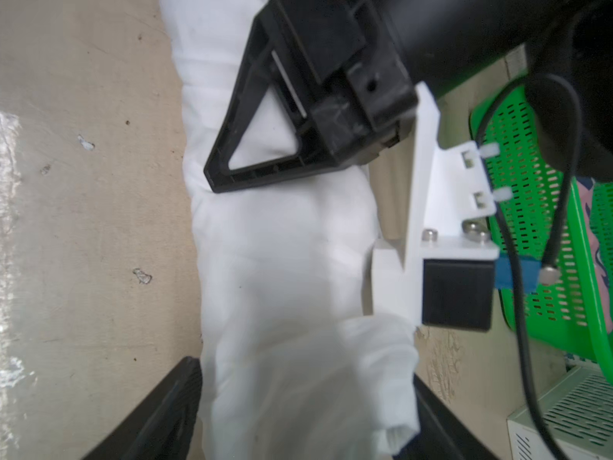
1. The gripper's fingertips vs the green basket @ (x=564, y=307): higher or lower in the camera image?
Lower.
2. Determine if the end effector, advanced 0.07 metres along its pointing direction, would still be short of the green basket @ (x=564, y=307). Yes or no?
Yes.
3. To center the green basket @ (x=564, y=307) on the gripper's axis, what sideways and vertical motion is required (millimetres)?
right: 295, down: 111
